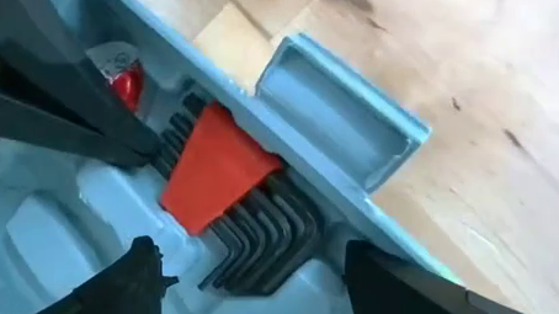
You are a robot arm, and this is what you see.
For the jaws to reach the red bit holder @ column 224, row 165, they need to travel 1.0 centimetres to the left, 2.0 centimetres up and 2.3 centimetres forward.
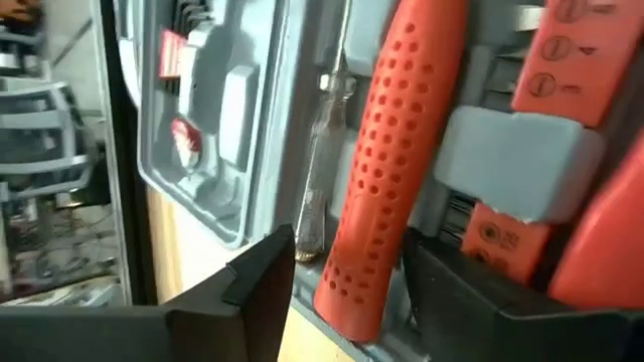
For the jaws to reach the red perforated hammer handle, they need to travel 1.3 centimetres to the right, 5.4 centimetres up and 1.2 centimetres back.
